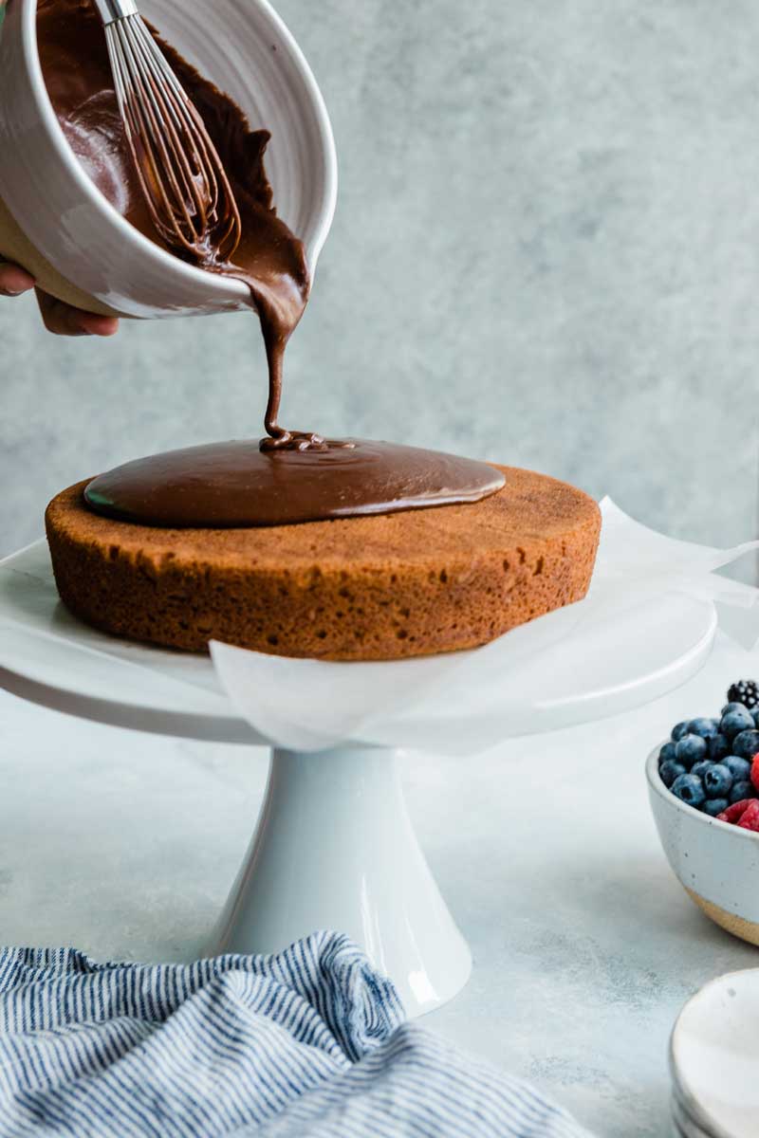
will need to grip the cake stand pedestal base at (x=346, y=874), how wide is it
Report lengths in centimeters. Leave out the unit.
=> 10.4
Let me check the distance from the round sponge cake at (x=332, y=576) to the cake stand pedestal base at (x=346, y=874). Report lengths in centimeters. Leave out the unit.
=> 17.1
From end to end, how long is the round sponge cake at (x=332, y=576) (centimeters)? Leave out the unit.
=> 20.8
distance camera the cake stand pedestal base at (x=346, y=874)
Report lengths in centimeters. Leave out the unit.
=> 83.1
